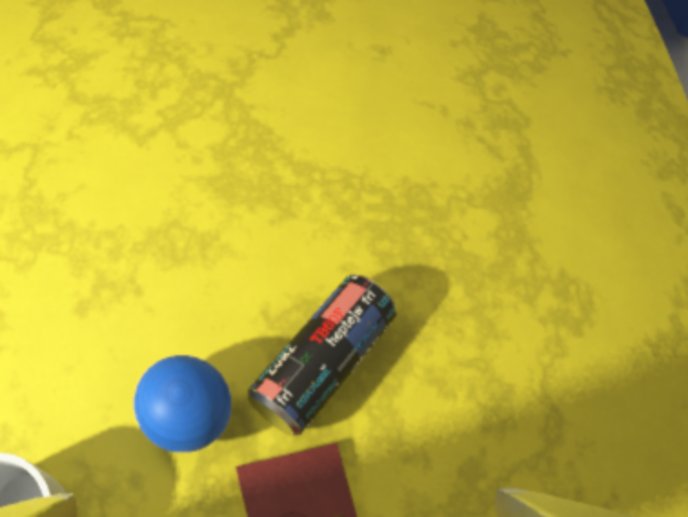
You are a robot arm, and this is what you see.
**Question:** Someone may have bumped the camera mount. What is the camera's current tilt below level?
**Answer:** 61°.

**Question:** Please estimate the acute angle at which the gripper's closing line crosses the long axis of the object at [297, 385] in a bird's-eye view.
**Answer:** 50°.

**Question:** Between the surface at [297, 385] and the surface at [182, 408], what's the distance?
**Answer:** 8.6cm.

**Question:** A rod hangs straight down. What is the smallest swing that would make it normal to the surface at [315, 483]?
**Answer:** 0°.

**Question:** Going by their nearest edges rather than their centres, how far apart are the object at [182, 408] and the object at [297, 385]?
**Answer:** 1.3cm.

